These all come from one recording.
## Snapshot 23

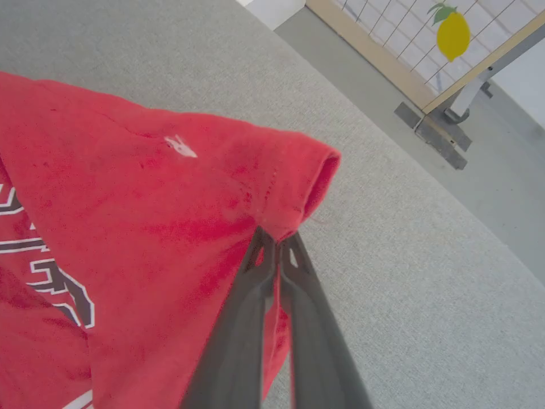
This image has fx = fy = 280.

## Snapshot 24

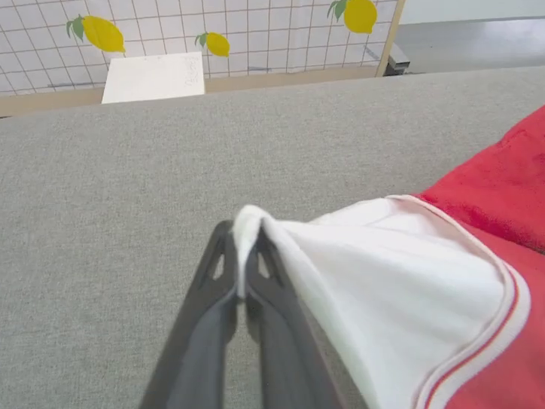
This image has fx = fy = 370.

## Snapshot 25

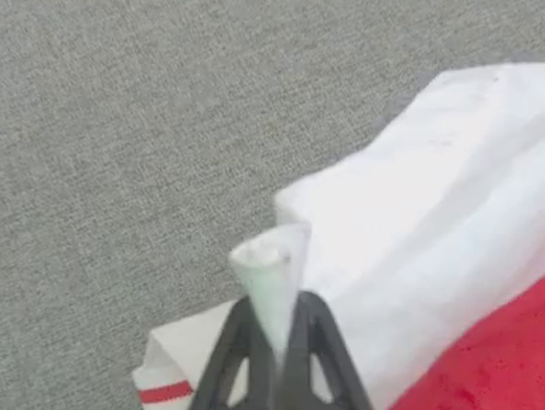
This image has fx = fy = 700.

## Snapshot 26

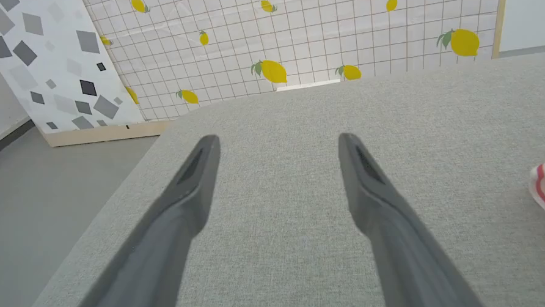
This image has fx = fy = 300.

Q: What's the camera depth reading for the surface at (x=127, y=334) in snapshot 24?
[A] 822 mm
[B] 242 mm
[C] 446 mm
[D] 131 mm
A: B
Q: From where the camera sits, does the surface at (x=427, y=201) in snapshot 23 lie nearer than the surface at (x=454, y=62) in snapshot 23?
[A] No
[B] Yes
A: B
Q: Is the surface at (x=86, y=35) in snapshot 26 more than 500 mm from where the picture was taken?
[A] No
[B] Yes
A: B
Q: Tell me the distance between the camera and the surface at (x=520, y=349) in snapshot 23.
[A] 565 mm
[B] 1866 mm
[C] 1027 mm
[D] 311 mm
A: D
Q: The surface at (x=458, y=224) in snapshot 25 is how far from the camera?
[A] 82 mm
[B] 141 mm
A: B
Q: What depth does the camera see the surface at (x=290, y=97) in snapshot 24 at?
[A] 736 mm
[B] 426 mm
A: B
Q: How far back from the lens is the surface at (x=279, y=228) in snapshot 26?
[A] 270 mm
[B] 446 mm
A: A
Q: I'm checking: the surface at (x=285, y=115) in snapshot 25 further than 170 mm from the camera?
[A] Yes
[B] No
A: A
